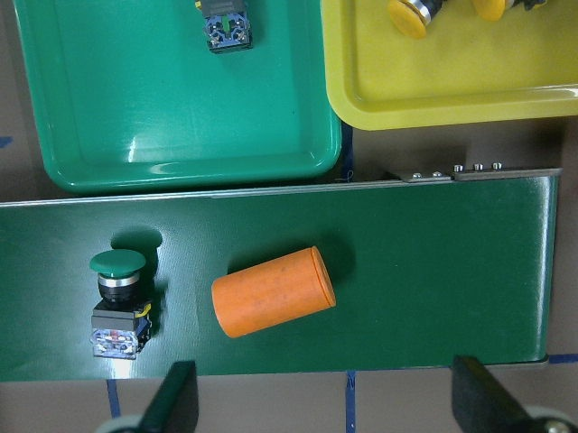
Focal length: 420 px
<question>From the camera's spot, on which side of the domed green cap at (115, 263) should I tell someone to look for the smooth orange cylinder at (284, 289), right or left?
Options: left | right</question>
<answer>right</answer>
<question>If the smooth orange cylinder at (284, 289) were mistakenly moved to exactly where the domed green cap at (115, 263) is, would it shift to the right or left?
Options: right | left</question>
<answer>left</answer>
